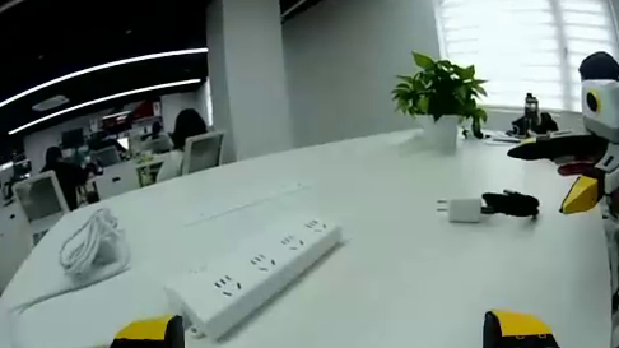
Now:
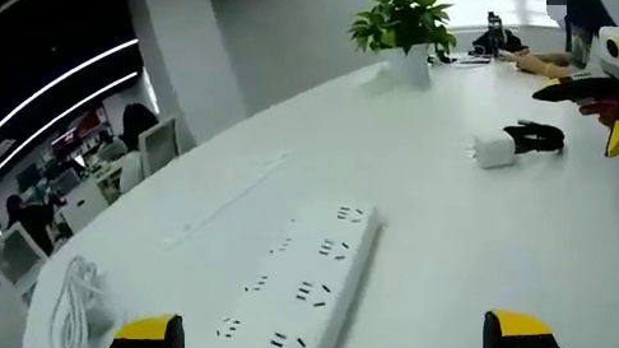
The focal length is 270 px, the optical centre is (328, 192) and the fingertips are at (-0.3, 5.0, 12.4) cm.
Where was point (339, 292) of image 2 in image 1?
[281, 267]
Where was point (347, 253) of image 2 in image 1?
[300, 247]
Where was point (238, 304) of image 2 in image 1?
[212, 259]
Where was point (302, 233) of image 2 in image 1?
[275, 229]
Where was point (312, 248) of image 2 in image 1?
[278, 238]
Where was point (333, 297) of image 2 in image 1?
[275, 268]
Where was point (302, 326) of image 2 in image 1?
[245, 277]
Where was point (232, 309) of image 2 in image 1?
[206, 261]
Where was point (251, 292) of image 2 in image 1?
[223, 255]
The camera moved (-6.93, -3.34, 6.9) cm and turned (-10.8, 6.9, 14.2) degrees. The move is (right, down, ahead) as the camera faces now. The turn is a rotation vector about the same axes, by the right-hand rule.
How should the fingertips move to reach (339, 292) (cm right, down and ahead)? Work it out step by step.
Same point in image 1: (281, 267)
Lens distortion: small
Without the rotation = (281, 267) rotated by (10.8, -6.9, -14.2) degrees = (263, 229)
Parallax in x = 263 − 339 = -76 px
Pixels from centre = 263 − 328 = -65 px
Depth = (focal length × move right − pixels from centre × move ahead) / parallax = (270 × (-6.93) − (-65) × 6.9) / (-76) = (-1871.1 − (-448.5)) / (-76) = -1422.6 / (-76) = 18.7 cm
Right of the camera ≈ 0.8 cm
Down from the camera ≈ 7.2 cm
From the fingertips = (right, down, depth) − fingertips = (0.8, 7.2, 18.7) − (-0.3, 5.0, 12.4) = (1.1, 2.2, 6.3) cm
Between the fingers? no
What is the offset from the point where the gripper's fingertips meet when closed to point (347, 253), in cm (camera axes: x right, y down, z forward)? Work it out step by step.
Same point in image 1: (300, 247)
Lens distortion: small
Without the rotation = (300, 247) rotated by (10.8, -6.9, -14.2) degrees = (276, 205)
Parallax in x = 276 − 347 = -71 px
Pixels from centre = 276 − 328 = -52 px
Depth = (focal length × move right − pixels from centre × move ahead) / parallax = (270 × (-6.93) − (-52) × 6.9) / (-71) = (-1871.1 − (-358.8)) / (-71) = -1512.3 / (-71) = 21.3 cm
Right of the camera = (x − centre x) × depth / focal length = (347 − 328) × 21.3 / 270 = 1.5 cm
Down from the camera = (y − centre y) × depth / focal length = (253 − 192) × 21.3 / 270 = 4.8 cm
From the fingertips = (right, down, depth) − fingertips = (1.5, 4.8, 21.3) − (-0.3, 5.0, 12.4) = (1.8, -0.2, 8.9) cm
Between the fingers? no
